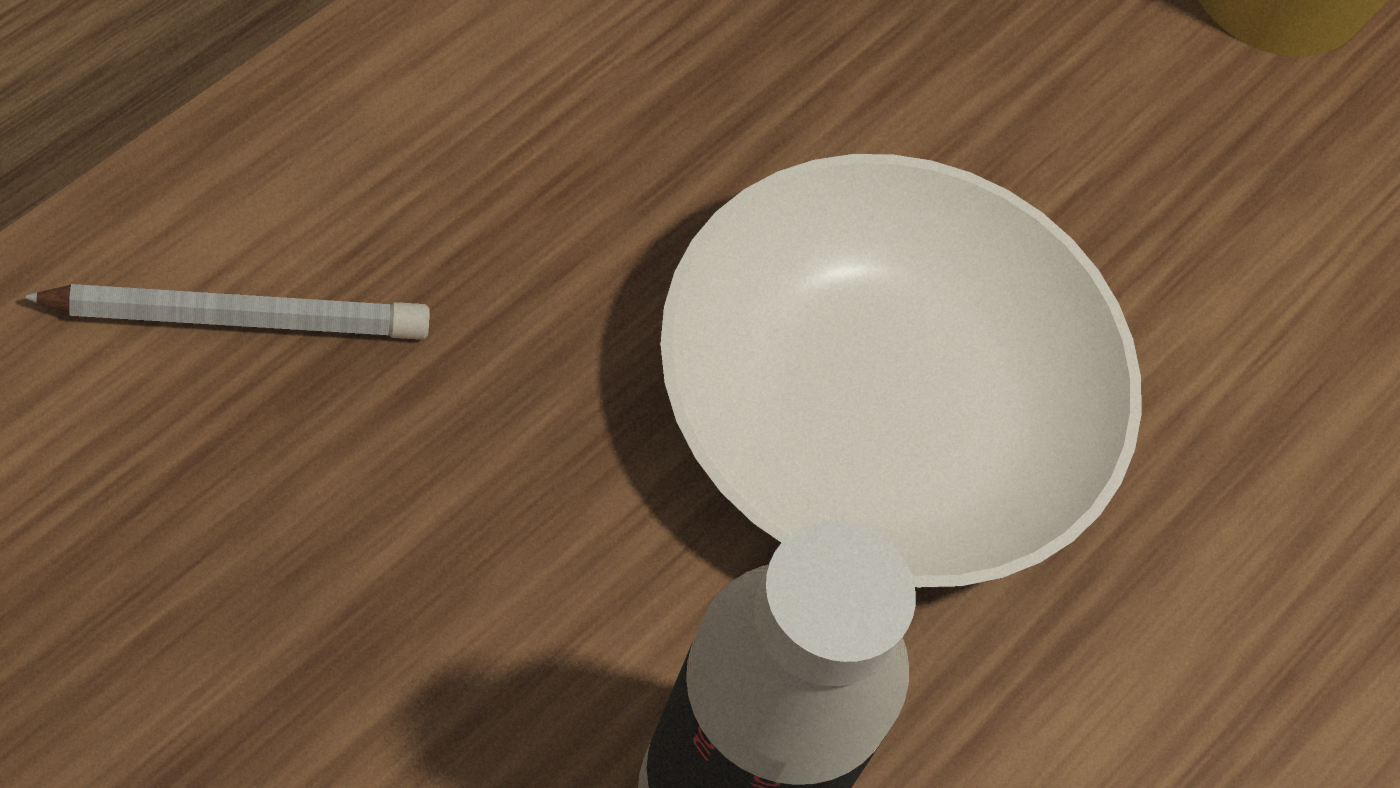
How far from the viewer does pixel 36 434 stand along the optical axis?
600 millimetres

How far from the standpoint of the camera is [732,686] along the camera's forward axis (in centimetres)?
49.7

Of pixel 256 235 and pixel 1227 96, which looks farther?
pixel 1227 96

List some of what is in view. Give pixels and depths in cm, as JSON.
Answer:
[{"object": "bowl", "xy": [902, 364], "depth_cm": 64.5}]

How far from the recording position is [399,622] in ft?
1.944

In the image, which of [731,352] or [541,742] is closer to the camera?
[541,742]

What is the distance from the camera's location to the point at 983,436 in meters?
0.639

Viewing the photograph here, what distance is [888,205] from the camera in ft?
2.143

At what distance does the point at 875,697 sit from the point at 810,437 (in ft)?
0.472

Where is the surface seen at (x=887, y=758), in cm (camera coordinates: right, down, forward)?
(4.6, 8.9, 59.7)

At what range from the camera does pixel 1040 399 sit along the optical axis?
2.110ft

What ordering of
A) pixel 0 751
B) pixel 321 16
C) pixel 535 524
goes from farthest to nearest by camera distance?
1. pixel 321 16
2. pixel 535 524
3. pixel 0 751

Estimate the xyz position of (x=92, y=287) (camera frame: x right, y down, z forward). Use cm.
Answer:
(-15.2, -2.7, 61.2)

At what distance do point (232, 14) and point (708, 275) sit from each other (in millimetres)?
1181

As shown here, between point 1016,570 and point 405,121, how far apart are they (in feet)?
0.673

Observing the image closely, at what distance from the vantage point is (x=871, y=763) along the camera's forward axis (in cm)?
59.5

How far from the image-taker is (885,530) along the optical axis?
24.37 inches

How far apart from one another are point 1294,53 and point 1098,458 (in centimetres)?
16.8
